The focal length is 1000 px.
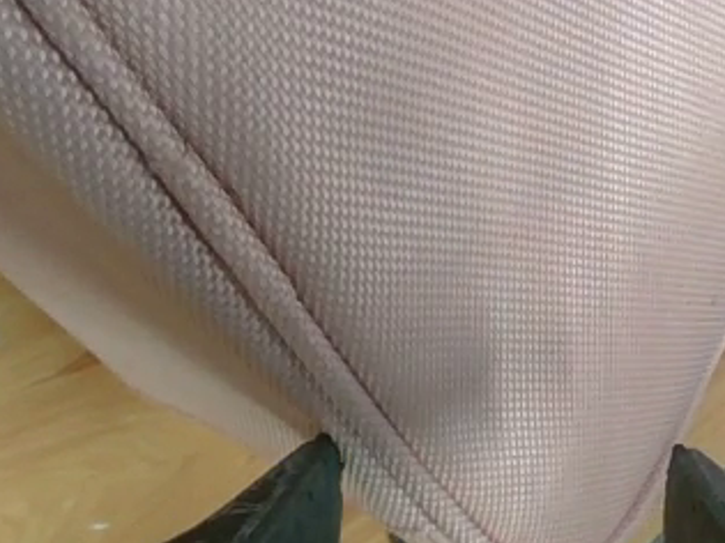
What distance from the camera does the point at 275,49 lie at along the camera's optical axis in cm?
11.5

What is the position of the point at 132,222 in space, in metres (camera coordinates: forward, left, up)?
(0.118, 0.025, 0.005)

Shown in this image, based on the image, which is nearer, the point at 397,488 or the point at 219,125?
the point at 219,125

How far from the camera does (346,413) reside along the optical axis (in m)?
0.14

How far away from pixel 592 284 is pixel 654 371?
1.29 inches

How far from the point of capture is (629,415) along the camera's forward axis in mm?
183

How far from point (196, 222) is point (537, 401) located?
0.230ft

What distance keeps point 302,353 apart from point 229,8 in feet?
0.15

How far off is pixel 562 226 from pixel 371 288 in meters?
0.04

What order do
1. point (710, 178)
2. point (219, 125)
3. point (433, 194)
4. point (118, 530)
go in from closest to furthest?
point (219, 125), point (433, 194), point (710, 178), point (118, 530)

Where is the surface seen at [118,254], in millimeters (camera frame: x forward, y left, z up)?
(130, 30, 2)

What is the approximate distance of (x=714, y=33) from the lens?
0.17m

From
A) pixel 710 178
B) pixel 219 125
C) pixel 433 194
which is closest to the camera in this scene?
pixel 219 125

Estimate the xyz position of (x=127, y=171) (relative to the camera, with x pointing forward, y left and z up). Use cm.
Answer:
(11.4, 2.5, 1.1)

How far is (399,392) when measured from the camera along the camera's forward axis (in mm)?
142

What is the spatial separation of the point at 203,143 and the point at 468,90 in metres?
0.04

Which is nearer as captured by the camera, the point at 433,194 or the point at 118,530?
the point at 433,194

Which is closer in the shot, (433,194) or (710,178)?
(433,194)

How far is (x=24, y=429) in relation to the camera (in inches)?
8.30

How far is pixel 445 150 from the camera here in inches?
5.35

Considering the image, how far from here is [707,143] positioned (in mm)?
177

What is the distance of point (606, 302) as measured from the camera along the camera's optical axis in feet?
0.55
